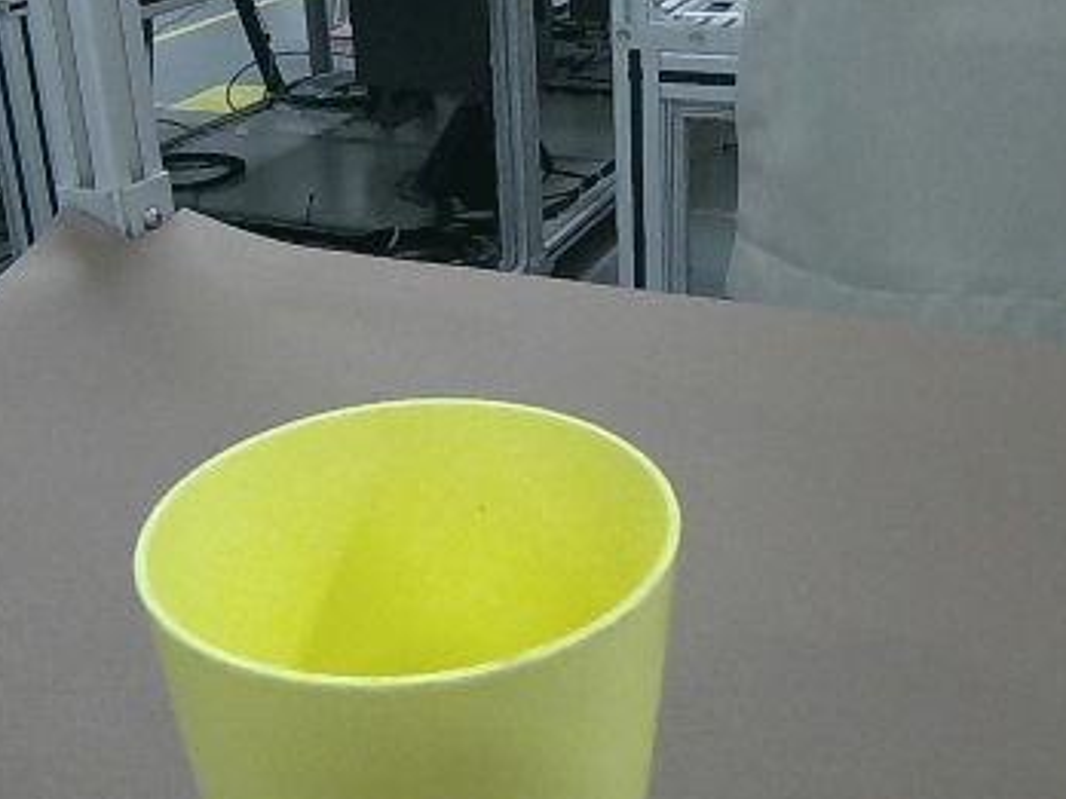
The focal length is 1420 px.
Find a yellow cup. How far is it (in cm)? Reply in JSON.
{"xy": [405, 595], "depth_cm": 24.3}
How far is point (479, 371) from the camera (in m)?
0.469
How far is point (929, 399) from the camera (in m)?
0.431
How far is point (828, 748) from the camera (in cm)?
28.8
